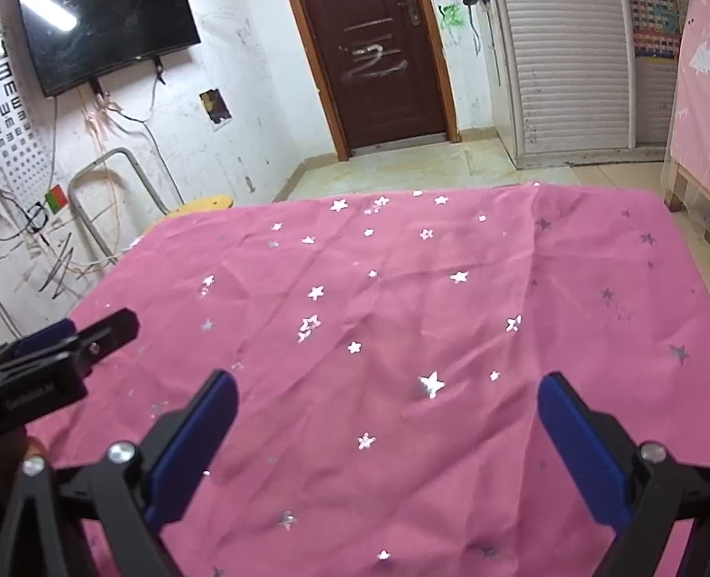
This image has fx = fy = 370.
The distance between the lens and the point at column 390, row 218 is 28.3 cm.
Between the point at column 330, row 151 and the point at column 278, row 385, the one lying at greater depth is the point at column 330, row 151.
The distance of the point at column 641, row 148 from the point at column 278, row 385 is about 229.8 cm.
